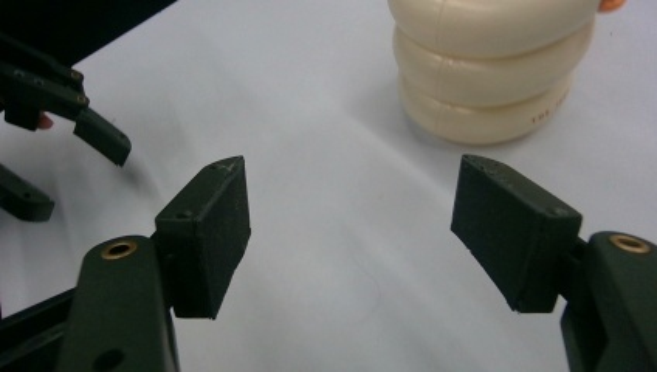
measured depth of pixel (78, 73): 23.9 cm
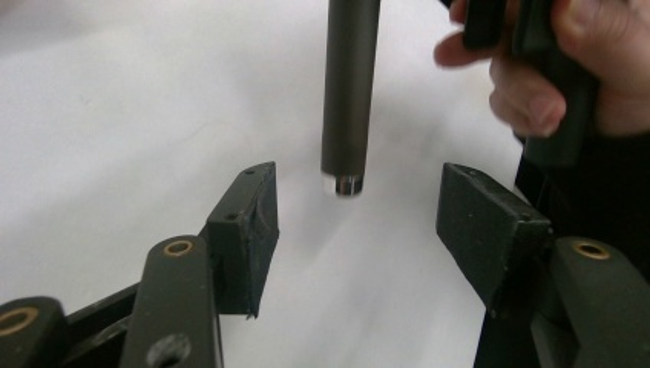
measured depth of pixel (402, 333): 18.2 cm
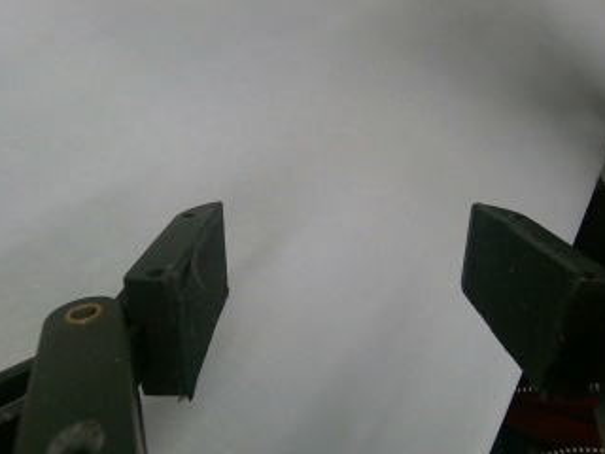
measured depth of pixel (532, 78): 27.3 cm
